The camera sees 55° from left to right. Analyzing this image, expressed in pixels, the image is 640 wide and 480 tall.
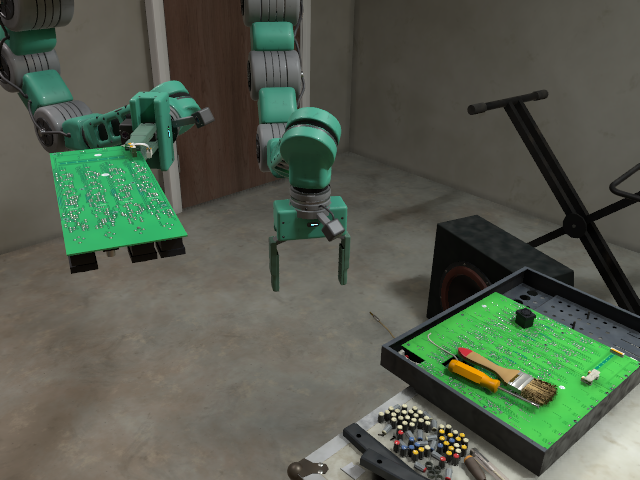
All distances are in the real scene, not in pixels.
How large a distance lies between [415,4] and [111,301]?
2.157m

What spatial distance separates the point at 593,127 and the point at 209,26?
1.795 m

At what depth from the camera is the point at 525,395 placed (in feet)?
3.280

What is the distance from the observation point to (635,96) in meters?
2.552

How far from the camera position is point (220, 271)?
2527 mm

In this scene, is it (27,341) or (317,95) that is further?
(317,95)

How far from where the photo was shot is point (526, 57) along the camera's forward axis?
2.852 metres

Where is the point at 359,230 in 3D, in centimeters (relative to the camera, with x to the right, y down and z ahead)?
(18.7, -4.5, 289.5)

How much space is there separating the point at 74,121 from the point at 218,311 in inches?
46.21

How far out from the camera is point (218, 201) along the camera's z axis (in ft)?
10.401

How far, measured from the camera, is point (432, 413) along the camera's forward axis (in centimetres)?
102.6

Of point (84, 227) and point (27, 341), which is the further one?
point (27, 341)

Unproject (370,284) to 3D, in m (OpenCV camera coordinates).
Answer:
(0.203, 0.179, 2.456)

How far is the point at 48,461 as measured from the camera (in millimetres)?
1619

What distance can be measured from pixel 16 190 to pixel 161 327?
0.972 meters

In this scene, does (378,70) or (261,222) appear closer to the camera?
(261,222)

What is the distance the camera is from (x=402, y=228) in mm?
2923

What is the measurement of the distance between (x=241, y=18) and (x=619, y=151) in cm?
182.7

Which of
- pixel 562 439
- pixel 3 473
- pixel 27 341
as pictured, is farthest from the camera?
pixel 27 341

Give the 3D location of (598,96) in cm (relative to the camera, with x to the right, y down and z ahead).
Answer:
(121.5, -62.6, 266.3)

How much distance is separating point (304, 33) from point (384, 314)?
166.9 centimetres

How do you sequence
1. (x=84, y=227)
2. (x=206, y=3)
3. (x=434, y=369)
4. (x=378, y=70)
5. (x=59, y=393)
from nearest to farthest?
(x=84, y=227), (x=434, y=369), (x=59, y=393), (x=206, y=3), (x=378, y=70)

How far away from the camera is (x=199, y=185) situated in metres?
3.080
